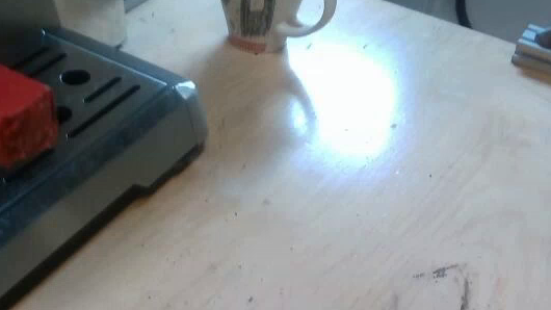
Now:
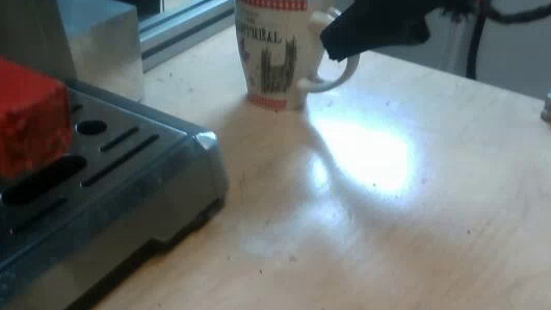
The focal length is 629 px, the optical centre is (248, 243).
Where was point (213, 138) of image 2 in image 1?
[192, 88]
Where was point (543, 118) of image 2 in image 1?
[513, 62]
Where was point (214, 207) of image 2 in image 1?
[194, 152]
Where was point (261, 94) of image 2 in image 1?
[241, 37]
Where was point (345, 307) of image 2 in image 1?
[311, 247]
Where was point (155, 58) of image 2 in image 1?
out of view
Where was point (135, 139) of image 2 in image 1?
[118, 90]
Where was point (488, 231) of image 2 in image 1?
[448, 175]
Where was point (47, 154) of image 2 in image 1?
[34, 141]
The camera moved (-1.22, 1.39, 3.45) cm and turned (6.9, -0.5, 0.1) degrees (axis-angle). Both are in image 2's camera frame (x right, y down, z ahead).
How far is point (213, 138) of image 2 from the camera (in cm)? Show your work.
Same point in image 1: (192, 88)
Lens distortion: small
Without the rotation = (192, 88) rotated by (-6.9, 0.5, -0.1) degrees = (198, 167)
Parallax in y = 167 - 138 = 29 px
Pixels from centre = 167 - 243 = -76 px
Depth = (focal length * move down - pixels from centre * move ahead) / parallax = (629 * 1.39 - (-76) * 3.45) / 29 = (874.31 - (-262.2)) / 29 = 1136.51 / 29 = 39.2 cm
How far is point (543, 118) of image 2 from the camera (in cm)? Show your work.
Same point in image 1: (513, 62)
Lens distortion: small
Without the rotation = (513, 62) rotated by (-6.9, 0.5, -0.1) degrees = (512, 141)
Parallax in x = 512 - 543 = -31 px
Pixels from centre = 512 - 248 = 264 px
Depth = (focal length * move right - pixels from centre * move ahead) / parallax = (629 * (-1.22) - 264 * 3.45) / (-31) = (-767.38 - 910.8) / (-31) = -1678.18 / (-31) = 54.1 cm
